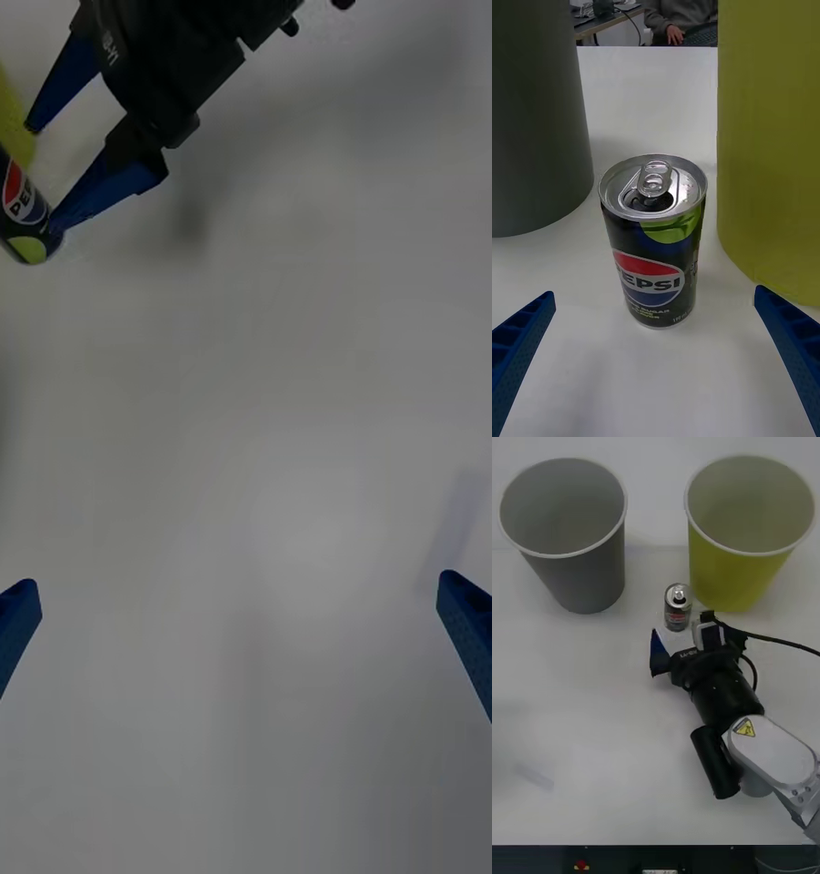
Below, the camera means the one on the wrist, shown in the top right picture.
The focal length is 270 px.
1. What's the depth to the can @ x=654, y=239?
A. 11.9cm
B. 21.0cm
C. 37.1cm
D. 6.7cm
A. 11.9cm
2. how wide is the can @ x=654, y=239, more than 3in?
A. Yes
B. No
B. No
